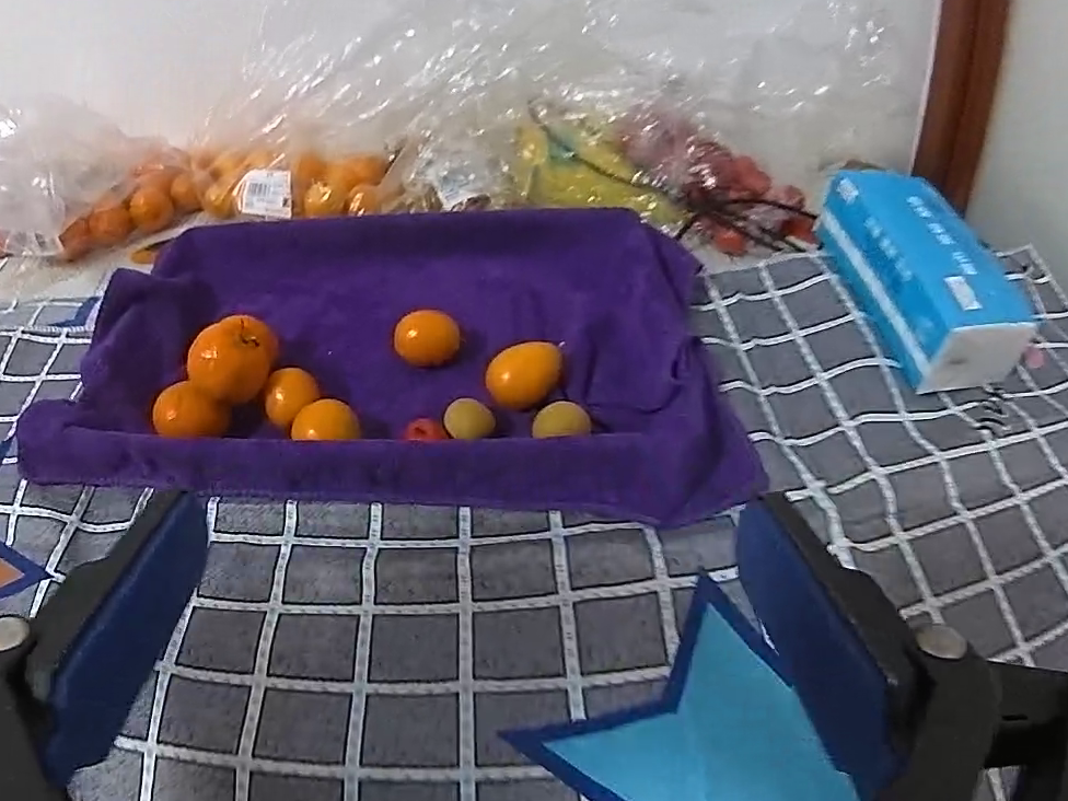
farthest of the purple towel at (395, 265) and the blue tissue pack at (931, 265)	the purple towel
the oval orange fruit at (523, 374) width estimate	40 millimeters
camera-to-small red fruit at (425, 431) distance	328 millimeters
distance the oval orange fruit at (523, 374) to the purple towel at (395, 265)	159 millimeters
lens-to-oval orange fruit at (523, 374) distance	345 millimeters
